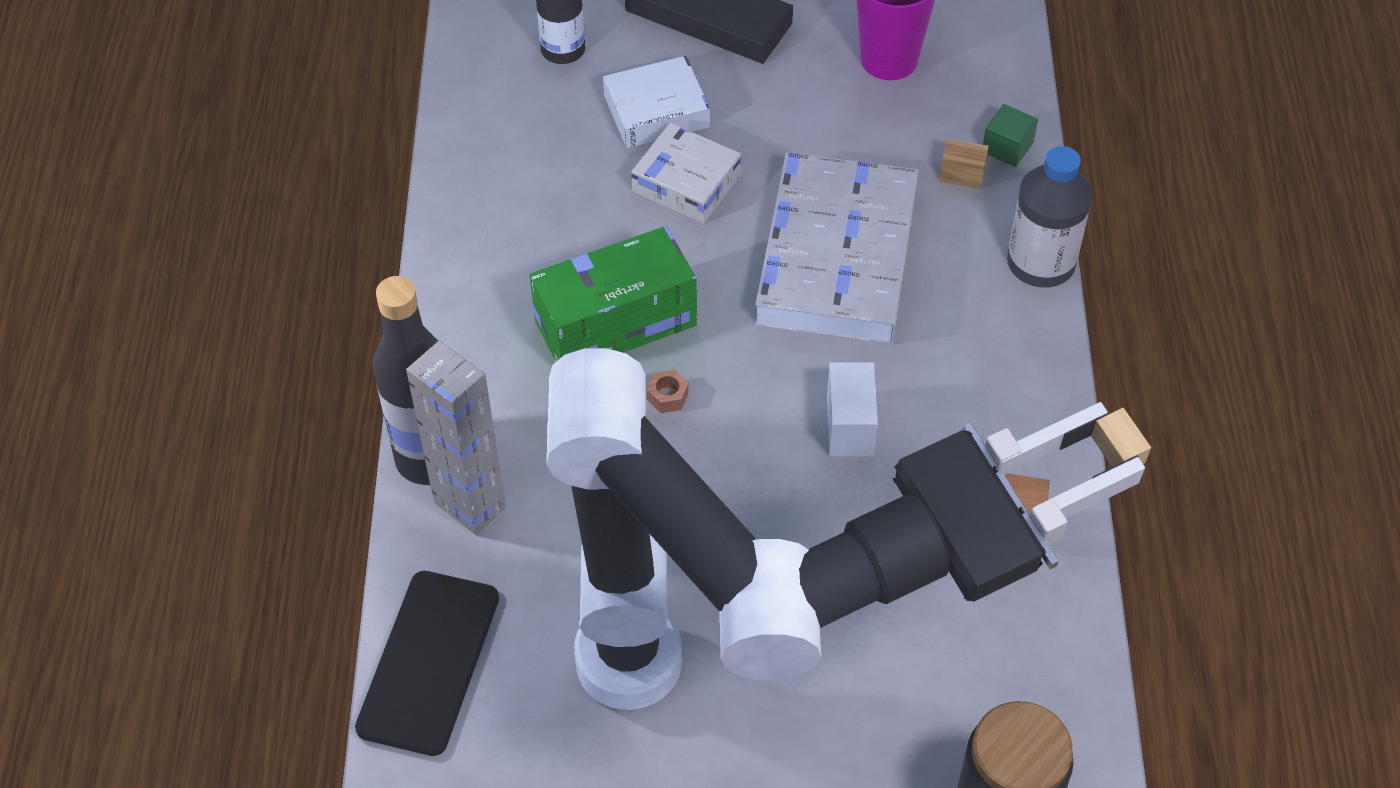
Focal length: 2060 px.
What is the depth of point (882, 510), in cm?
135.5
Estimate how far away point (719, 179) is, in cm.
190.7
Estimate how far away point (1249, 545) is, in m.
2.61
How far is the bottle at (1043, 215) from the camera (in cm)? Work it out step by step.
True size ≈ 6.2 cm
Endpoints: (1016, 209), (1085, 224)
Size in pixels = √((1085 - 1016)² + (224 - 209)²) = 71 px
Depth = focal length · true size / size in pixels = 2060 · 6.2 / 71 = 179.9 cm
